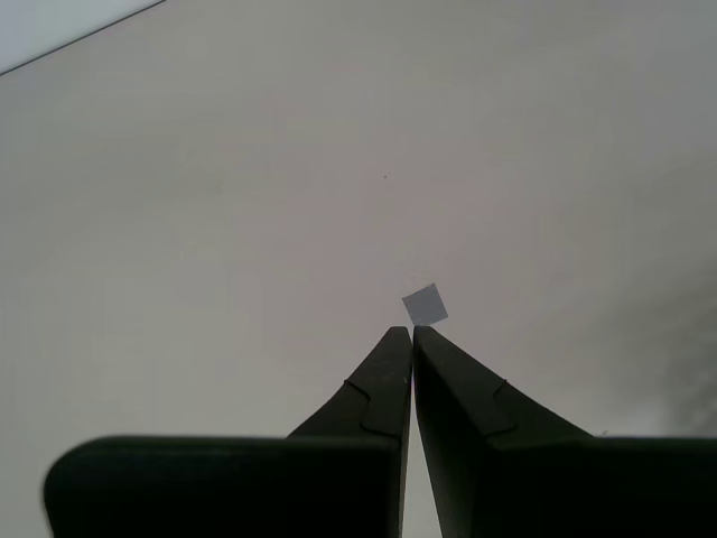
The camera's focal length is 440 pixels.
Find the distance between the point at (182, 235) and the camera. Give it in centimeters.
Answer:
30.9
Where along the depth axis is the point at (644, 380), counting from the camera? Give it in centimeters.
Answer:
28.5
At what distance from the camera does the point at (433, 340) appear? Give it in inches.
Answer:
3.7
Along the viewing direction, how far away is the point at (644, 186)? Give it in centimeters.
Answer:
28.6
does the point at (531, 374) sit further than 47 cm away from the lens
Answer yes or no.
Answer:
No.
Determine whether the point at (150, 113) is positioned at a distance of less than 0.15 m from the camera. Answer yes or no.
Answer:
No.
